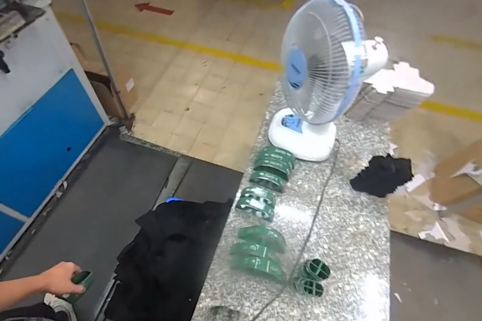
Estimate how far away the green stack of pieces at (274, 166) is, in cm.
93.3
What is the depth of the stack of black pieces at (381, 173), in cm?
84.0
